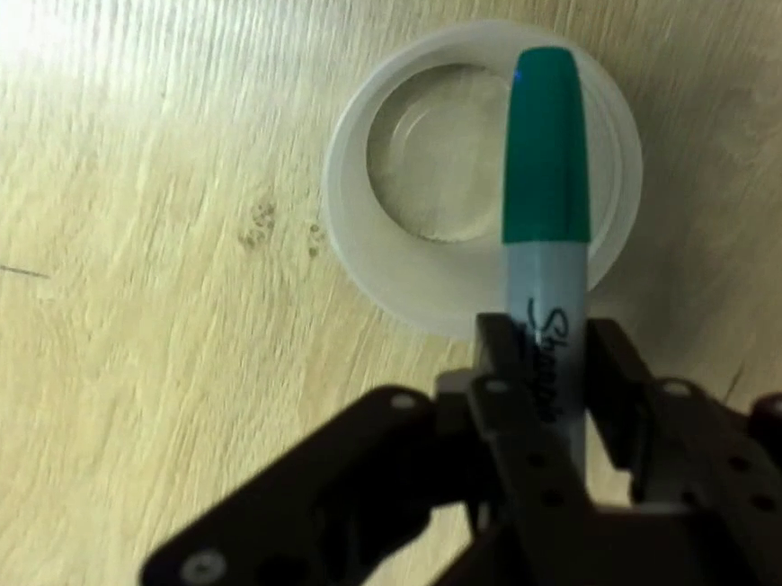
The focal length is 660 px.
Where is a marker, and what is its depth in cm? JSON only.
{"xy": [544, 180], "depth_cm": 16.2}
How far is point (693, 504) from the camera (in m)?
0.098
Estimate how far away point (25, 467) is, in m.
0.349
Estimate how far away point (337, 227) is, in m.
0.244
